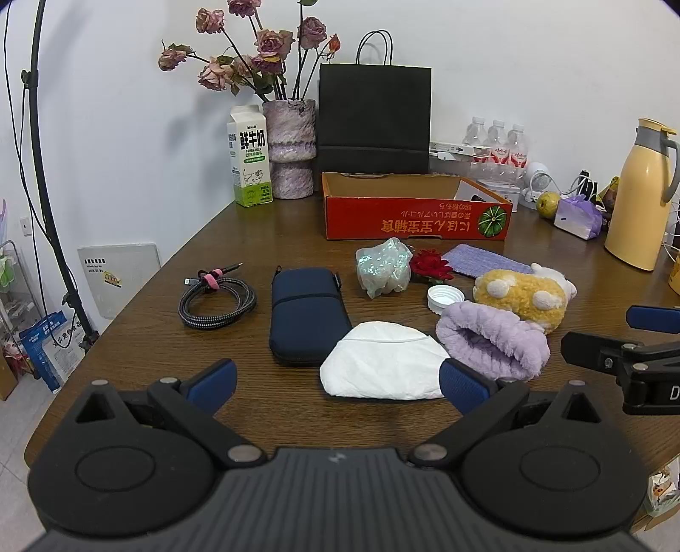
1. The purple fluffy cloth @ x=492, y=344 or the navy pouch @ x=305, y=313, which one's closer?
purple fluffy cloth
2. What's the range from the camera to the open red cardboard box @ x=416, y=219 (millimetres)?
492
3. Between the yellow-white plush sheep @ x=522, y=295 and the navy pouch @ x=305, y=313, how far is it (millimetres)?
212
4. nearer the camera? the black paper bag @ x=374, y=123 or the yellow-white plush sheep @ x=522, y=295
yellow-white plush sheep
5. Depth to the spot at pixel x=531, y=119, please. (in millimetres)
686
